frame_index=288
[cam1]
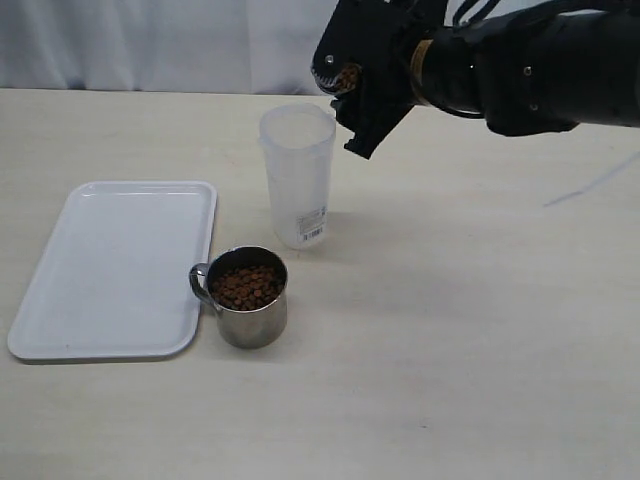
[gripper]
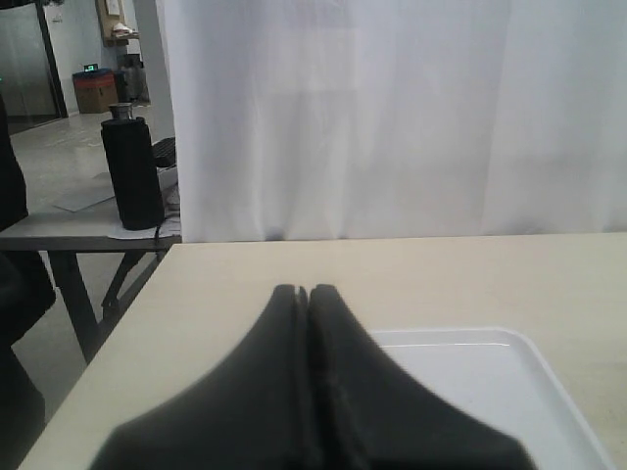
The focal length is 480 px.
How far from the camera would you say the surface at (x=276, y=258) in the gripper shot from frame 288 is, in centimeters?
around 65.4 cm
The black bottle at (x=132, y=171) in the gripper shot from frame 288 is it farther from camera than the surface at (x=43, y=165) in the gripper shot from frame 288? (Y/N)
N
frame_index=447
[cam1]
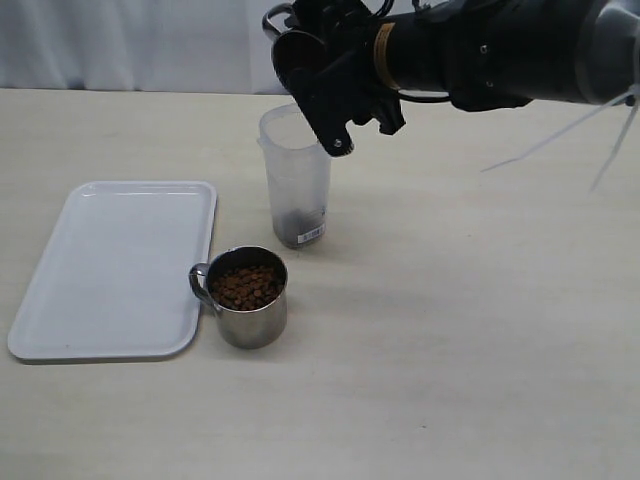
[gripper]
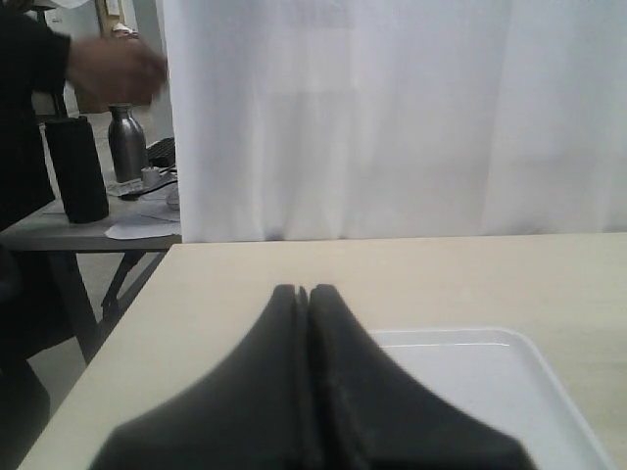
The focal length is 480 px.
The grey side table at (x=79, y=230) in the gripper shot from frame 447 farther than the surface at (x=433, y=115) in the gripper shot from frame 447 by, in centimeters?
around 20.5 cm
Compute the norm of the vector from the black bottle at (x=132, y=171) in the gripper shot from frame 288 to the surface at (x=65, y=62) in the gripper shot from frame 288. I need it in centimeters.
around 411.8 cm
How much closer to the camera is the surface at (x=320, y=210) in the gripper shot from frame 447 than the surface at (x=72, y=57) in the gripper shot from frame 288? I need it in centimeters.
362.0 cm
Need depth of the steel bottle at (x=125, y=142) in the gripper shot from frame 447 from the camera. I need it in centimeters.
around 99.1 cm
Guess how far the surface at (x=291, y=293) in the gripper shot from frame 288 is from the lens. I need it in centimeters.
around 10.9 cm
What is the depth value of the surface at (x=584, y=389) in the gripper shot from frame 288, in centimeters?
around 40.6 cm
